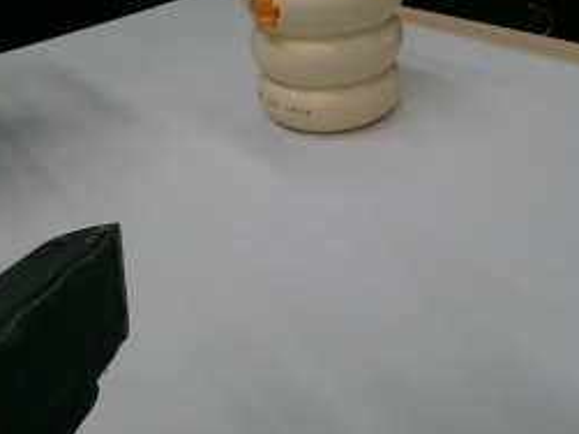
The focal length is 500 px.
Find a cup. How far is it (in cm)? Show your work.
Pixel: (328, 33)
Edges: (252, 39), (402, 39)
Span in pixels = 402 - 252 = 150 px
Actual span ≈ 9.6 cm
Depth = focal length · actual span / span in pixels = 500 · 9.6 / 150 = 32.0 cm
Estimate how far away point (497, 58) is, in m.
0.41
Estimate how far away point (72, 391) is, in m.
0.07
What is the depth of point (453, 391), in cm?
18.3
